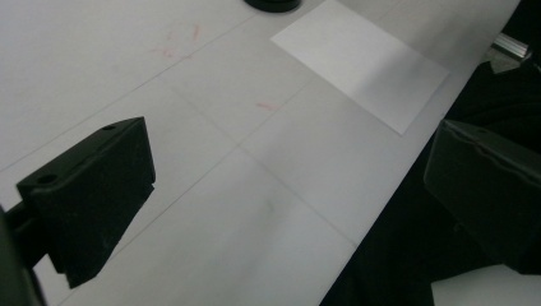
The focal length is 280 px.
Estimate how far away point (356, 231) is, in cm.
18.6
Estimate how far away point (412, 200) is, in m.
0.21
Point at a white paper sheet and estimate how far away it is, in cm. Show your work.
Pixel: (373, 66)
Edge pixels: (305, 16), (425, 103)
Size in the image = sqrt((425 - 305)^2 + (103 - 16)^2) = 148 px
True size: about 14.4 cm
Depth = focal length * true size / size in the image = 280 * 14.4 / 148 = 27.2 cm
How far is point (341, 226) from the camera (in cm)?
18.6
